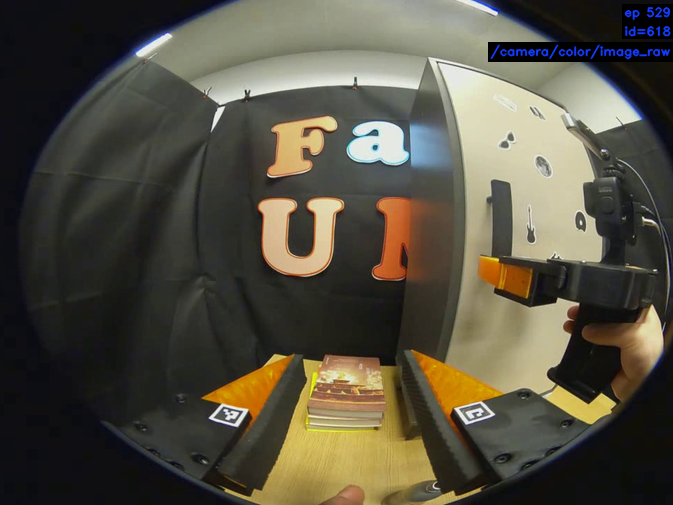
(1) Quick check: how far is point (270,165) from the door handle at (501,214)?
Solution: 32.9 inches
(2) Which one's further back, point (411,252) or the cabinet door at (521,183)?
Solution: Point (411,252)
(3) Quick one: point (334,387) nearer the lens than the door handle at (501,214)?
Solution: No
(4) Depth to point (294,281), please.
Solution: 31.8 inches
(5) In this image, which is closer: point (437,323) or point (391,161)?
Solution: Point (437,323)
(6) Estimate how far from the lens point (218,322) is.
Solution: 32.0 inches
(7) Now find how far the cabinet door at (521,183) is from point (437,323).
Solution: 11.3 inches
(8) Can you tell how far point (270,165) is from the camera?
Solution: 32.2 inches
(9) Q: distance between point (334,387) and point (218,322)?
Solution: 24.0 inches
